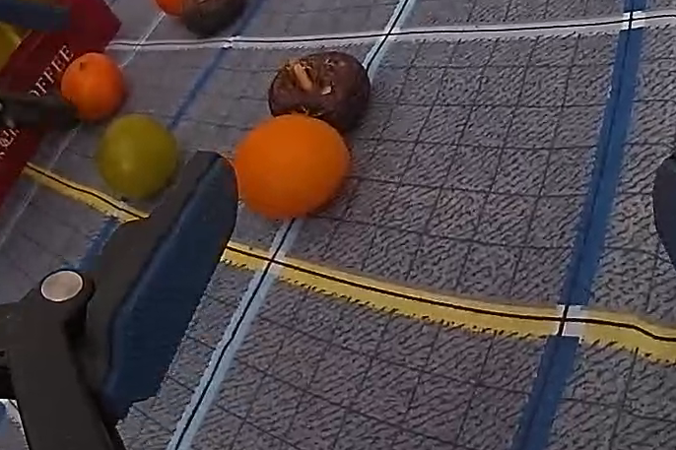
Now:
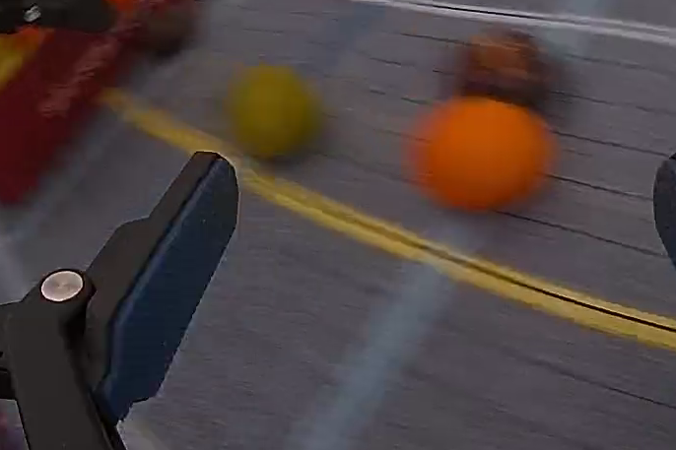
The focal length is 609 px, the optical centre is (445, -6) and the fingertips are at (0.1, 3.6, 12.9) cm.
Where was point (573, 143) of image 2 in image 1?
[383, 146]
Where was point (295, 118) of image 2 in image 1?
[154, 159]
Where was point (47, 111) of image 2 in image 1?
out of view
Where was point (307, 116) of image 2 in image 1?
[166, 156]
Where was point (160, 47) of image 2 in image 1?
[62, 117]
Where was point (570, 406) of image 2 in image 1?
[384, 389]
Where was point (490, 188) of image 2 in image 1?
[301, 196]
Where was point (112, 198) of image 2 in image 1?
[29, 255]
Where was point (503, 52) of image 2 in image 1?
[310, 72]
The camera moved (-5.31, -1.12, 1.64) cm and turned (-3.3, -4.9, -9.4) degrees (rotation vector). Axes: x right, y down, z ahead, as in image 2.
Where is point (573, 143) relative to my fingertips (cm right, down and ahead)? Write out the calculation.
Match in image 1: (383, 146)
Lens distortion: small
With the camera's turn undone = (383, 146) rotated by (3.3, 4.9, 9.4) degrees = (415, 101)
Shift in x = 415 - 573 = -158 px
Pixels from centre = 415 - 445 = -30 px
Depth = (focal length × move right - pixels from centre × move ahead) / shift = (609 × (-5.31) - (-30) × 1.64) / (-158) = (-3233.79 - (-49.2)) / (-158) = -3184.59 / (-158) = 20.2 cm
Right of the camera ≈ 4.4 cm
Down from the camera ≈ 5.1 cm
From the fingertips = (right, down, depth) - fingertips = (4.4, 5.1, 20.2) - (0.1, 3.6, 12.9) = (4.3, 1.5, 7.3) cm
Is that point where the fingertips would close? no
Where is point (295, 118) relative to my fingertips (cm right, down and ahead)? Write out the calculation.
Match in image 1: (154, 159)
Lens distortion: too large to triangulate
Depth ≈ 22.0 cm
Right of the camera ≈ -5.6 cm
Down from the camera ≈ 4.6 cm
From the fingertips = (right, down, depth) - fingertips = (-5.6, 4.6, 22.0) - (0.1, 3.6, 12.9) = (-5.7, 1.0, 9.1) cm
Is that point where the fingertips would close? no
